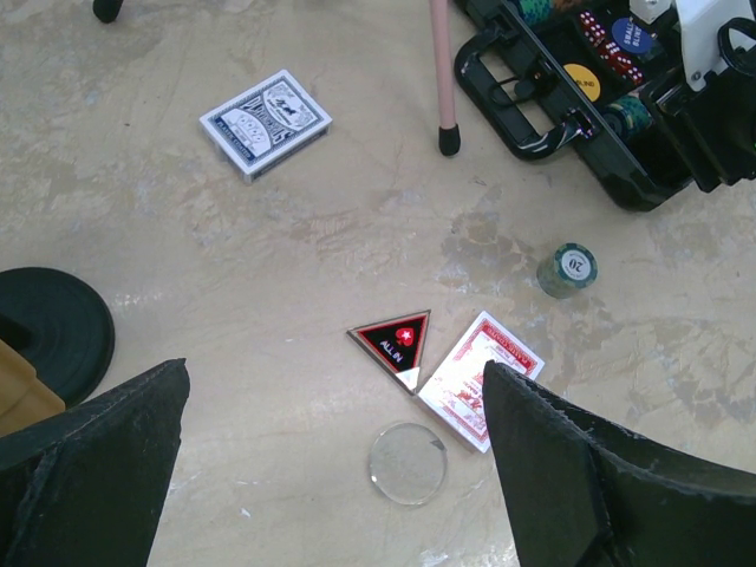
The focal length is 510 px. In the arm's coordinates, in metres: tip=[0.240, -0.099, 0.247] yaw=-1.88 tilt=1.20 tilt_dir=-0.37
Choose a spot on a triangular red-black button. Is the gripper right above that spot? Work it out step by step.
Triangular red-black button: at (390, 339)
Spot straight below the gripper: (293, 433)
Gap right in the picture ≈ 0.071 m
Gap up in the picture ≈ 0.071 m
Picture right, in the arm's axes = (cos(yaw), sin(yaw)) = (cos(-1.88), sin(-1.88)) = (-0.304, -0.953)
Picture up, in the arm's axes = (-sin(yaw), cos(yaw)) = (0.953, -0.304)
Move = gap right * picture right + gap up * picture up = 0.071 * (-0.304, -0.953) + 0.071 * (0.953, -0.304) = (0.046, -0.089) m
Goal = tip + move = (0.240, -0.099) + (0.046, -0.089) = (0.286, -0.188) m
Distance to move = sqrt(0.046^2 + (-0.089)^2) = 0.100 m
Lined up (within 0.02 m)? 0.100 >= 0.02, so no
